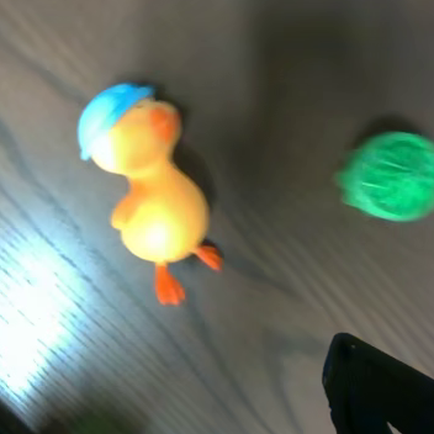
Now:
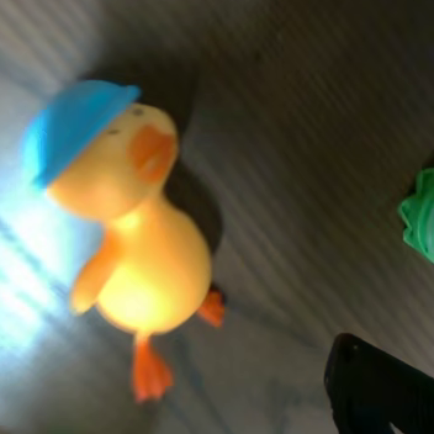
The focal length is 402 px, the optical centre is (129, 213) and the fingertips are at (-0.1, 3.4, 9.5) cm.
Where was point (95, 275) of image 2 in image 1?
[125, 212]
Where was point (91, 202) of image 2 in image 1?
[121, 157]
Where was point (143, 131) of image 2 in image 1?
[157, 107]
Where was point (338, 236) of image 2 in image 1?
[298, 200]
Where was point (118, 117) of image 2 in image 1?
[142, 99]
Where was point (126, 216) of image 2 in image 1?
[145, 169]
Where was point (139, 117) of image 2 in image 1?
[156, 102]
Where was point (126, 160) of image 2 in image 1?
[146, 122]
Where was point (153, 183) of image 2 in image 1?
[164, 141]
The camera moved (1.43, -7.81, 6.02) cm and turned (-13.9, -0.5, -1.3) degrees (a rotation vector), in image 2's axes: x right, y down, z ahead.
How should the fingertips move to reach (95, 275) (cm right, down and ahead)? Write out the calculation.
Match in image 1: (125, 212)
Lens distortion: small
Corrected for the turn = (125, 212) rotated by (13.9, 0.5, 1.3) degrees = (130, 112)
Disparity in y = 112 - 275 = -163 px
Pixels from centre = 112 - 213 = -101 px
Depth = (focal length · move down - pixels from centre · move ahead) / disparity = (402 · (-7.81) - (-101) · 6.02) / (-163) = (-3139.62 - (-608.02)) / (-163) = -2531.6 / (-163) = 15.5 cm
Right of the camera = (x - centre x) · depth / focal length = (95 - 129) · 15.5 / 402 = -1.3 cm
Down from the camera = (y - centre y) · depth / focal length = (275 - 213) · 15.5 / 402 = 2.4 cm
Offset = (right, down, depth) - fingertips = (-1.3, 2.4, 15.5) - (-0.1, 3.4, 9.5) = (-1.2, -1.0, 6.0) cm
Between the fingers? no
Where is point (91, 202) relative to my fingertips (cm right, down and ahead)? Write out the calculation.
Match in image 1: (121, 157)
Lens distortion: small
Corrected for the turn = (121, 157) rotated by (13.9, 0.5, 1.3) degrees = (127, 52)
Disparity in y = 52 - 202 = -150 px
Pixels from centre = 52 - 213 = -161 px
Depth = (focal length · move down - pixels from centre · move ahead) / disparity = (402 · (-7.81) - (-161) · 6.02) / (-150) = (-3139.62 - (-969.22)) / (-150) = -2170.4 / (-150) = 14.5 cm
Right of the camera = (x - centre x) · depth / focal length = (91 - 129) · 14.5 / 402 = -1.4 cm
Down from the camera = (y - centre y) · depth / focal length = (202 - 213) · 14.5 / 402 = -0.4 cm
Offset = (right, down, depth) - fingertips = (-1.4, -0.4, 14.5) - (-0.1, 3.4, 9.5) = (-1.3, -3.8, 5.0) cm
Between the fingers? no
